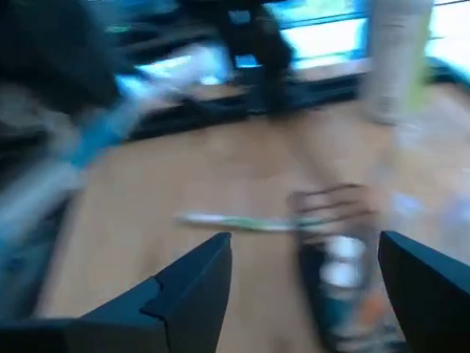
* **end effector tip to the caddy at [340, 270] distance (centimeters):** 17.2
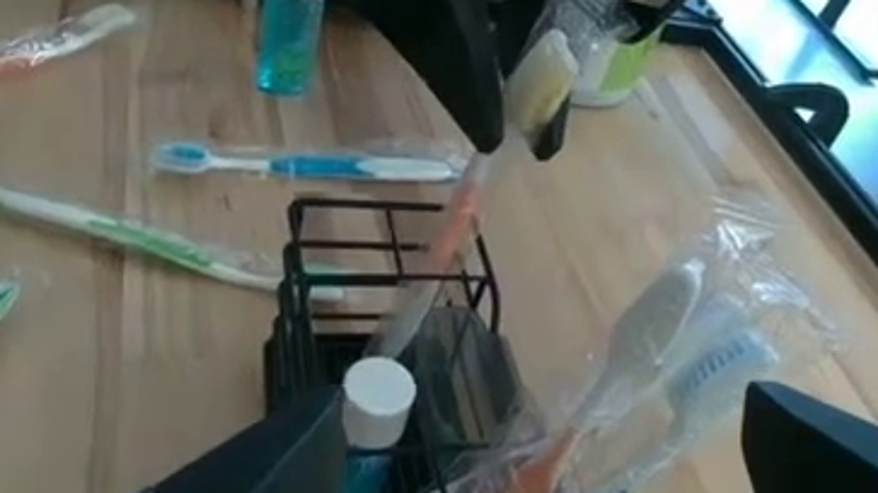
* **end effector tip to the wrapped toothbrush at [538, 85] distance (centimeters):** 15.7
